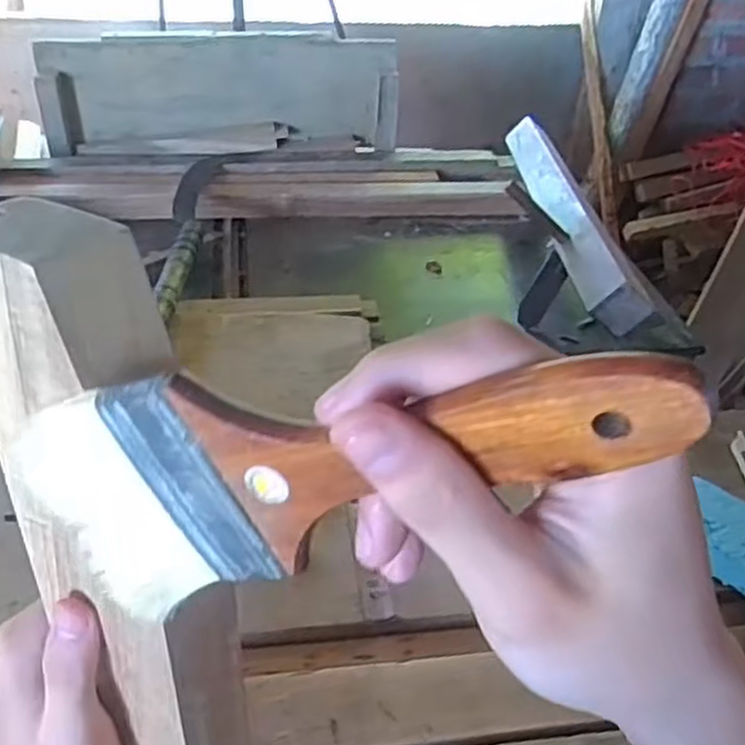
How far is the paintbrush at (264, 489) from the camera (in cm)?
19.7
